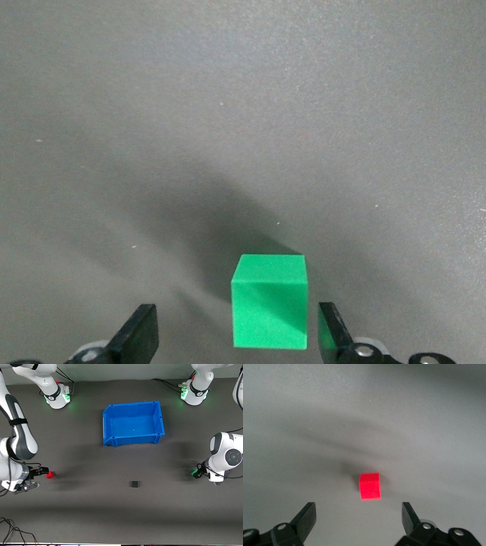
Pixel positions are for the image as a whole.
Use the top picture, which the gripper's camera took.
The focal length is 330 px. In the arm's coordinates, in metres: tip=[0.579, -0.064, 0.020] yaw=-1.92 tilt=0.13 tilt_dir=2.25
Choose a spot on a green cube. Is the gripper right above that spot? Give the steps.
Green cube: at (269, 301)
Spot straight below the gripper: (238, 329)
Error right in the picture ≈ 0.017 m
Error up in the picture ≈ 0.021 m
Picture right, in the arm's axes = (cos(yaw), sin(yaw)) = (cos(-1.92), sin(-1.92)) = (-0.342, -0.940)
Picture up, in the arm's axes = (-sin(yaw), cos(yaw)) = (0.940, -0.342)
Move = error right × picture right + error up × picture up = 0.017 × (-0.342, -0.940) + 0.021 × (0.940, -0.342) = (0.014, -0.023) m
Target = tip + move = (0.579, -0.064) + (0.014, -0.023) = (0.593, -0.087) m
Distance to move = √(0.014² + (-0.023)²) = 0.027 m
Lined up (within 0.02 m)? 0.027 ≥ 0.02, so no
